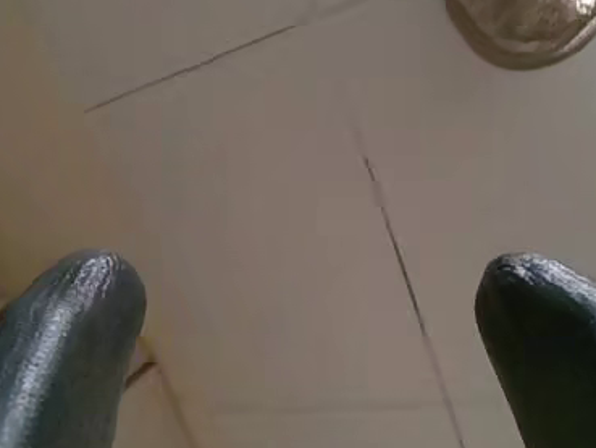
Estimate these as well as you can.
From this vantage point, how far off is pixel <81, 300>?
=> 8.0 cm
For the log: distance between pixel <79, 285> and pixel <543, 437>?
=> 6.1 cm
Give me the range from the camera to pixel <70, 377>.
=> 7.1 cm
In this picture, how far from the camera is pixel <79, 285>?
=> 8.3 cm
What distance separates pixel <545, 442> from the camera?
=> 8.5 cm
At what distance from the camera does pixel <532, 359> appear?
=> 8.7 cm
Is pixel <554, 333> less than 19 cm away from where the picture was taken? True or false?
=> True
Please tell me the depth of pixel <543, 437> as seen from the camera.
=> 8.5 cm
